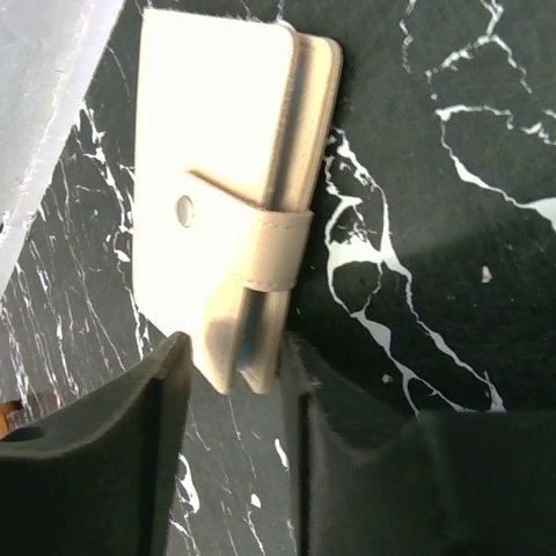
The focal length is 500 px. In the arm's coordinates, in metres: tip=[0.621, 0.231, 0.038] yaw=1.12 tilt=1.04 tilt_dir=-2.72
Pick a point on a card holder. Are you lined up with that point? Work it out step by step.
Card holder: pixel (236, 78)
Spot straight below the gripper: (233, 342)
Error right in the picture: about 0.005 m
Error up in the picture: about 0.073 m
Picture right, in the arm's axes = (cos(yaw), sin(yaw)) = (cos(1.12), sin(1.12)) = (0.436, 0.900)
Picture up, in the arm's axes = (-sin(yaw), cos(yaw)) = (-0.900, 0.436)
Move = error right * picture right + error up * picture up = 0.005 * (0.436, 0.900) + 0.073 * (-0.900, 0.436) = (-0.064, 0.036) m
New position = tip + move = (0.621, 0.231) + (-0.064, 0.036) = (0.557, 0.267) m
Distance to move = sqrt((-0.064)^2 + 0.036^2) = 0.073 m
Lined up (within 0.02 m)? 0.073 >= 0.02, so no
